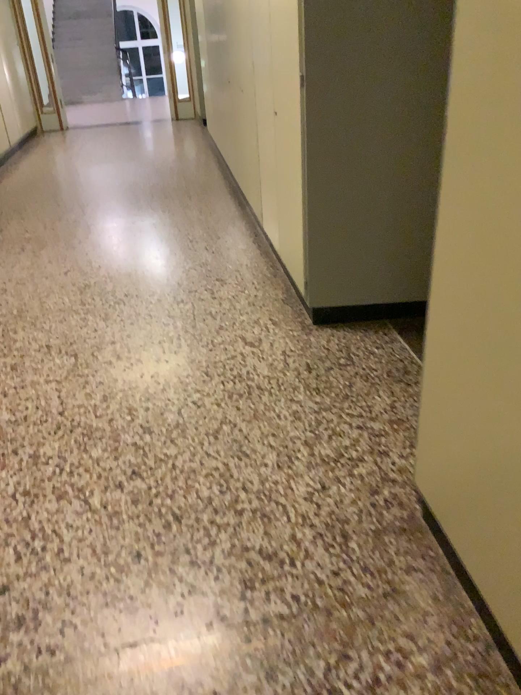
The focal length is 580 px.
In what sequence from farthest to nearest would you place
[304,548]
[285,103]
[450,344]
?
1. [285,103]
2. [304,548]
3. [450,344]

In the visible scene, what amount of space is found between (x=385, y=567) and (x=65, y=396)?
1540 millimetres

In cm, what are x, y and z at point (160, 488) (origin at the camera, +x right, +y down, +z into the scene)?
(-34, 51, 197)

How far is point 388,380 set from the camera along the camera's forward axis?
97.1 inches

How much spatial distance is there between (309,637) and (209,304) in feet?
6.76

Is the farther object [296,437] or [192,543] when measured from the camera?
[296,437]

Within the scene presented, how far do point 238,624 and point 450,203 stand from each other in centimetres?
117

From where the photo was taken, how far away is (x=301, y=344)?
9.12 feet

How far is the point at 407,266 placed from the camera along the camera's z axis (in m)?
2.84

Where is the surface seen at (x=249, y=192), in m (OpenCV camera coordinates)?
(-0.08, -1.17, 4.58)

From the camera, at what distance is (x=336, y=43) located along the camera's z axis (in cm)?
236

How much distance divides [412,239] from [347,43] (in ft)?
2.99

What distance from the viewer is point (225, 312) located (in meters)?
3.14

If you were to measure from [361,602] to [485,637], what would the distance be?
31 cm

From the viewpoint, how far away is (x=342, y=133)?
2.52 m

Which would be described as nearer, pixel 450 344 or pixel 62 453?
pixel 450 344

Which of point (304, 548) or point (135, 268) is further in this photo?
point (135, 268)

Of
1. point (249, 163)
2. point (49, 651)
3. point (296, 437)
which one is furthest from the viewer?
point (249, 163)

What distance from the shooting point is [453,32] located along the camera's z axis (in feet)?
3.79

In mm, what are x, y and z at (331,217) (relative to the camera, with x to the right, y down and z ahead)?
(334, -572, 2693)

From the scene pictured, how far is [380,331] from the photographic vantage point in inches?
113

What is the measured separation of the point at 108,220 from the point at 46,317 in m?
1.78

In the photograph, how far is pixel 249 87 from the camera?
3.91 meters
